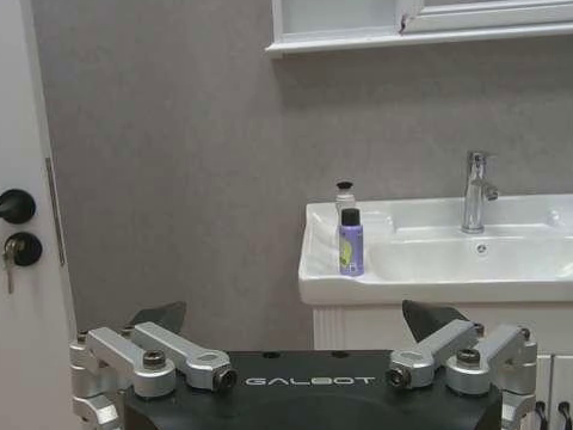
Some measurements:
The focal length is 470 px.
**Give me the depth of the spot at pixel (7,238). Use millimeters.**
Approximately 676 millimeters.

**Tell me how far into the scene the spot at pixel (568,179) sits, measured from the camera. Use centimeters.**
It's 116.1 centimeters away.

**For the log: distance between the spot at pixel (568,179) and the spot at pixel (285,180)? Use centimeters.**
That's roughly 69.2 centimeters.

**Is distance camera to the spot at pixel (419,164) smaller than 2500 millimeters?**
Yes

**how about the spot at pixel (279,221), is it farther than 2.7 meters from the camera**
No

